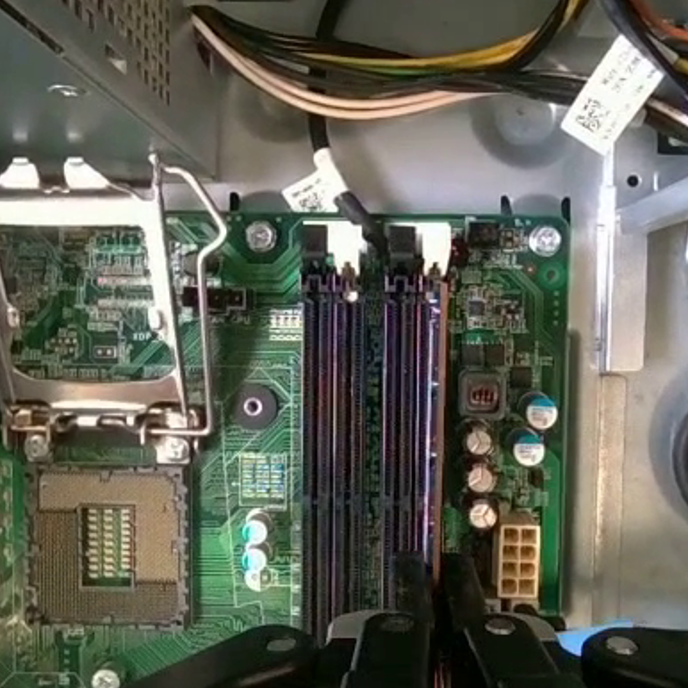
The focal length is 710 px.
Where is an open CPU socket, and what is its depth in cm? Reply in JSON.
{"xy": [107, 535], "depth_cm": 18.2}
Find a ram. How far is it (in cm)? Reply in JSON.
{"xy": [432, 507], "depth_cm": 17.0}
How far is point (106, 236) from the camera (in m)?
0.179
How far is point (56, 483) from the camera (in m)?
0.181
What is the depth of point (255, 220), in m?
0.178
